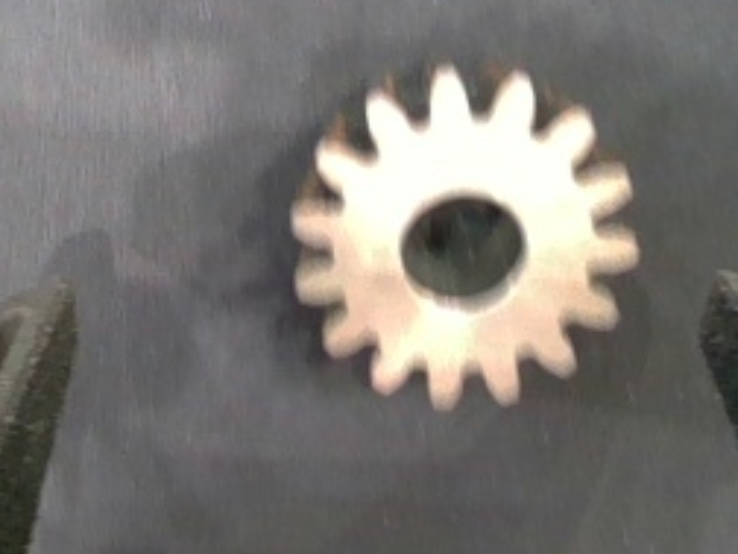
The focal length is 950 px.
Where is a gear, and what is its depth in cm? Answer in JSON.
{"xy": [461, 244], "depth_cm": 13.6}
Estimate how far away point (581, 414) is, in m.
0.152
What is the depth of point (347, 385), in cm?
15.3
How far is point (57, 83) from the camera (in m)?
0.136
